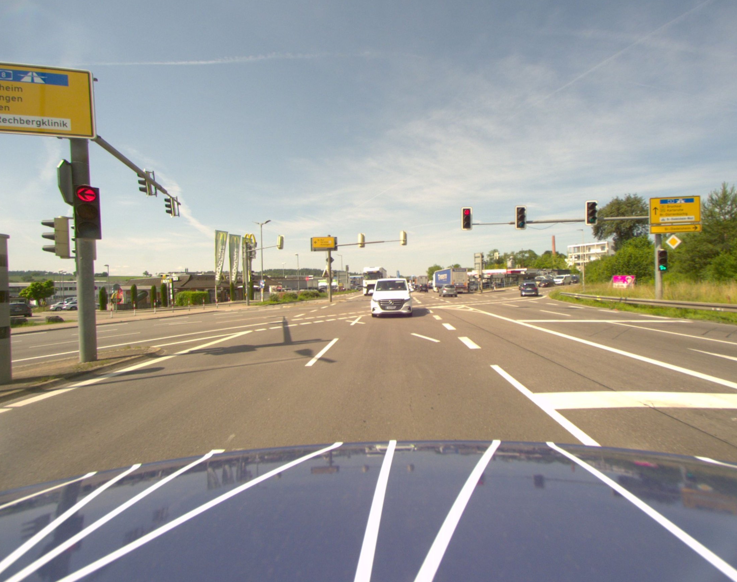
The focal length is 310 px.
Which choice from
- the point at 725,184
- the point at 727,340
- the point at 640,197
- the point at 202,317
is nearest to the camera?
the point at 727,340

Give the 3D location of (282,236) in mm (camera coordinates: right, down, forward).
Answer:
(-7852, -5090, 29372)

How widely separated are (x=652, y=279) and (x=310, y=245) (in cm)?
3575

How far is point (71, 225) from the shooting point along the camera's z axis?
681 centimetres

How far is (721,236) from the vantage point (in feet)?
77.6

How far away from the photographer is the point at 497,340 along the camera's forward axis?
8468 mm

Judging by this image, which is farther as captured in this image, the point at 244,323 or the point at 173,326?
the point at 173,326

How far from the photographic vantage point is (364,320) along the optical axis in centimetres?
1448

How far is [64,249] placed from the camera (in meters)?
7.10

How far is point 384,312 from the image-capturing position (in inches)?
541

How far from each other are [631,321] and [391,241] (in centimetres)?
1900

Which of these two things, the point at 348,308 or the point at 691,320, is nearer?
the point at 691,320

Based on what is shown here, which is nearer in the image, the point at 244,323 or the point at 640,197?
the point at 244,323

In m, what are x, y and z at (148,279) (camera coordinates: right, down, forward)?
(-40.56, -2.13, 60.68)

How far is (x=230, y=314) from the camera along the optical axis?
74.3ft

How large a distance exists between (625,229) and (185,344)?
205 ft

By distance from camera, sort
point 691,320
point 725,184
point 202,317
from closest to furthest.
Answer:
point 691,320, point 202,317, point 725,184

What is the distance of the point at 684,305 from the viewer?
13.0m

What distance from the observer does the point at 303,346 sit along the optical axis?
883 cm

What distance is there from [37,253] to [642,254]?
146 ft

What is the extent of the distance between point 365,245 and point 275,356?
21.9 m

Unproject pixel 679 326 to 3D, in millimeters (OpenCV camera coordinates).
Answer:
(12022, 1364, 10855)

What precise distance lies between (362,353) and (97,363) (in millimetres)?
6233
